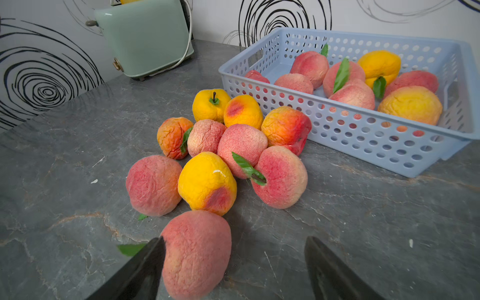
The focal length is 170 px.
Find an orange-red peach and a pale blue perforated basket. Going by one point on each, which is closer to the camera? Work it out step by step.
Orange-red peach: pixel (280, 166), depth ≈ 18.0 cm
Pale blue perforated basket: pixel (374, 138), depth ≈ 21.6 cm
Depths: 18.0 < 21.6
Answer: orange-red peach
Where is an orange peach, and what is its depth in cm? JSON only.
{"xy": [244, 140], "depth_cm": 20.7}
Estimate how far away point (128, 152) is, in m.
0.319
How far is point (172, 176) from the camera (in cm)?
20.5
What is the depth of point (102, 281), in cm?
19.0
